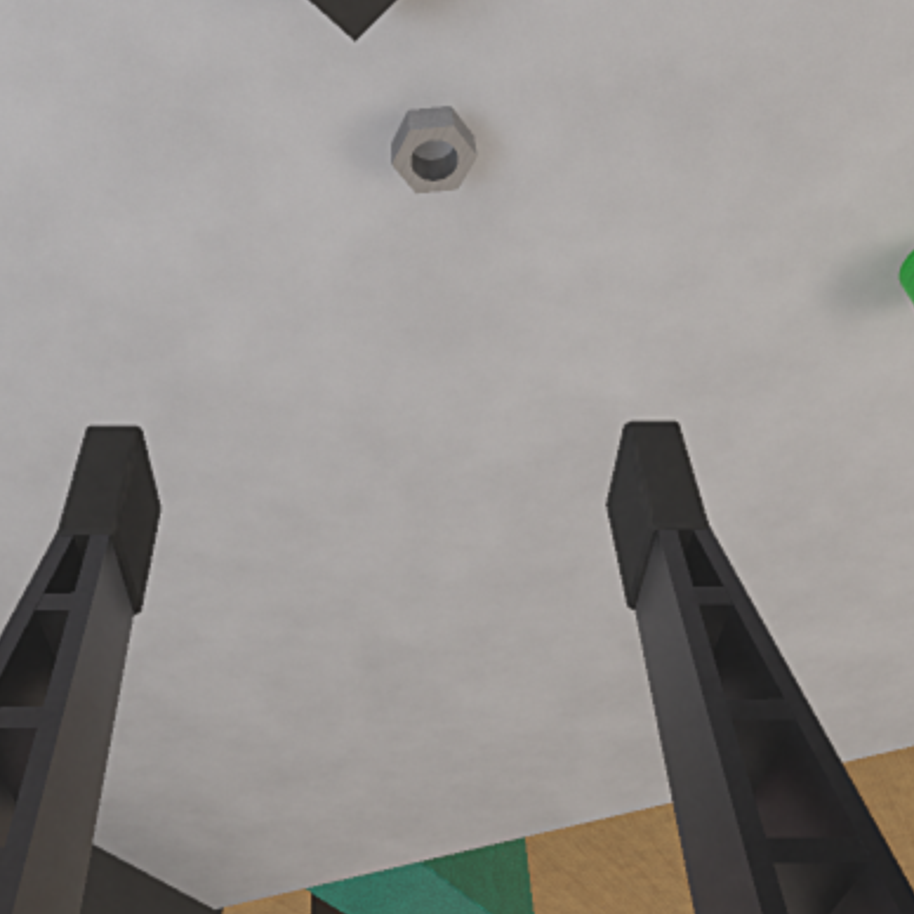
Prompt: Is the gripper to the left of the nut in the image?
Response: yes

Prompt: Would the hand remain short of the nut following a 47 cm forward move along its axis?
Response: no

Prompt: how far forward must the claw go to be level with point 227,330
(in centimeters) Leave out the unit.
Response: 22.4

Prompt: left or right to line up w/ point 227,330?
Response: left

